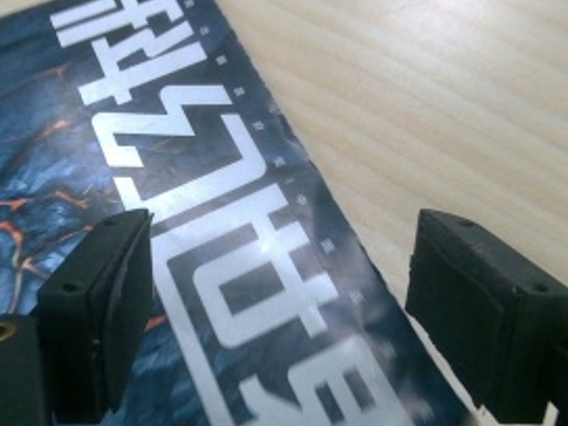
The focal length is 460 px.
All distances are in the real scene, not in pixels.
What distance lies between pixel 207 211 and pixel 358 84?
2.65 inches

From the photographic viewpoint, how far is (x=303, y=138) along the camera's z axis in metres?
0.144

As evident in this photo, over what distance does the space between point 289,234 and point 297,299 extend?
1.9cm

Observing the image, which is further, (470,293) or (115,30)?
(115,30)

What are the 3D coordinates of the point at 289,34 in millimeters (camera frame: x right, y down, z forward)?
(2, -63, 159)

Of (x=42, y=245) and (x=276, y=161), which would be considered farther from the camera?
(x=276, y=161)

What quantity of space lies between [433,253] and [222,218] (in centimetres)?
6.2

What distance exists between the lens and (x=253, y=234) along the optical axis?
0.424 ft

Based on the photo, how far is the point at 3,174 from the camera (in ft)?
0.418

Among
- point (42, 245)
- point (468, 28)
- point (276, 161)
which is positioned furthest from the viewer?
point (468, 28)

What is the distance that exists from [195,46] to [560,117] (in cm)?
12.2

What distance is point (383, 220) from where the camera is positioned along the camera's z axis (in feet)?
0.448

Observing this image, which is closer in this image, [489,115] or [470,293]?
[470,293]

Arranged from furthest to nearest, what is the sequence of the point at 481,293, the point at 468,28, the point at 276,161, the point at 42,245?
1. the point at 468,28
2. the point at 276,161
3. the point at 42,245
4. the point at 481,293

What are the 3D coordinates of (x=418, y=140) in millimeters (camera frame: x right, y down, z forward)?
(42, -23, 148)

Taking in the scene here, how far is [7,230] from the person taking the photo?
121mm

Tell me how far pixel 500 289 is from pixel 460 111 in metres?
0.095

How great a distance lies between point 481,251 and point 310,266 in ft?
0.182

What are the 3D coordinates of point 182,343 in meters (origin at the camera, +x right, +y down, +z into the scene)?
(-0.026, 0.034, 0.116)

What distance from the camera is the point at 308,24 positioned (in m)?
0.161

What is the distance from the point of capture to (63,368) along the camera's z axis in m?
0.064

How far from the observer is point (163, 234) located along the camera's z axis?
0.414 ft

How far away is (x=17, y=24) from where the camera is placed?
149 mm
